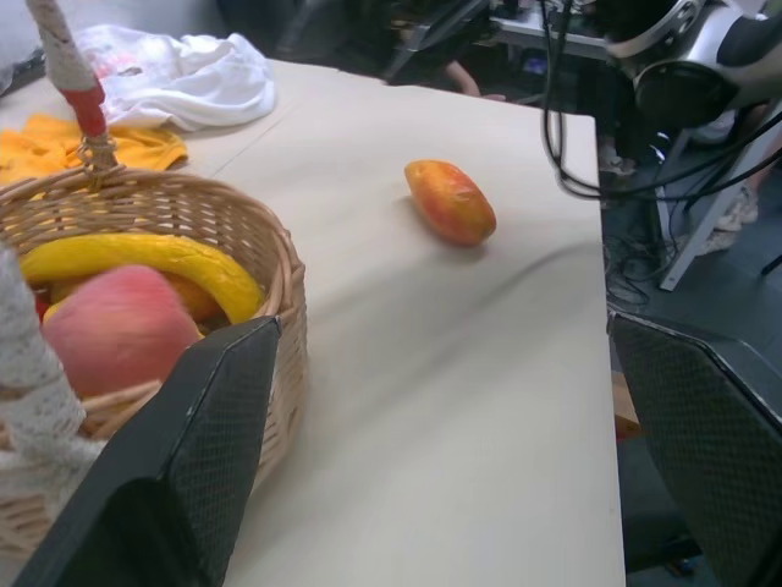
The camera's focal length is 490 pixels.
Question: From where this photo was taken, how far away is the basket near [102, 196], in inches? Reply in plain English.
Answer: Seen from the camera, the basket near [102, 196] lies at a depth of 11.8 in.

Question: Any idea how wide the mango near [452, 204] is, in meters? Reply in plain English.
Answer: The real width of the mango near [452, 204] is roughly 0.055 m.

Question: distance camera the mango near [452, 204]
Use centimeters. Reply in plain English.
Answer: The camera is separated from the mango near [452, 204] by 42.0 cm.

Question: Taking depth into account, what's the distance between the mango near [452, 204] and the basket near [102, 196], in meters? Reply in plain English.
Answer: Going straight from the mango near [452, 204] to the basket near [102, 196] covers 0.264 m.

